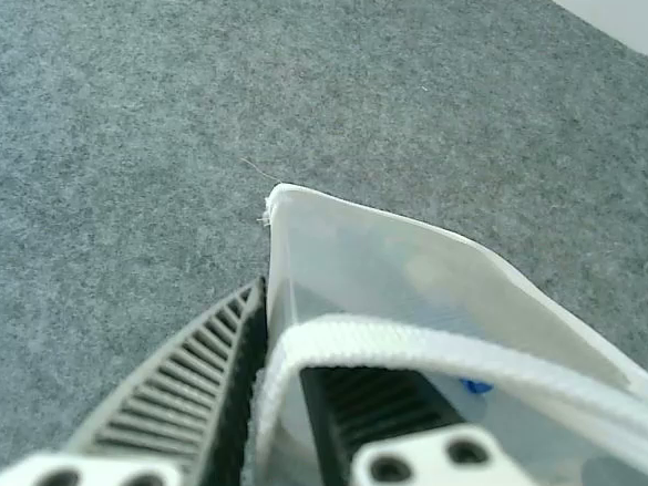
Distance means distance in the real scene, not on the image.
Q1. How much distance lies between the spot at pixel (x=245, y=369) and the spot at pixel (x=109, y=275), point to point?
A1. 185 mm

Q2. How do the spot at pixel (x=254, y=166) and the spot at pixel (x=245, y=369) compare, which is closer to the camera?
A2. The spot at pixel (x=245, y=369)

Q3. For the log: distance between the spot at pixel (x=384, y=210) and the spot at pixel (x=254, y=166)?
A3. 82 mm

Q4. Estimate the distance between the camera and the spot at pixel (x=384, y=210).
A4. 292 mm

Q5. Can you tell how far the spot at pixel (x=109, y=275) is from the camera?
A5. 266 mm

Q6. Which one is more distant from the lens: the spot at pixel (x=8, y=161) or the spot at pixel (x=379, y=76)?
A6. The spot at pixel (x=379, y=76)

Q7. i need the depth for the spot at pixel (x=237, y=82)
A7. 322 mm

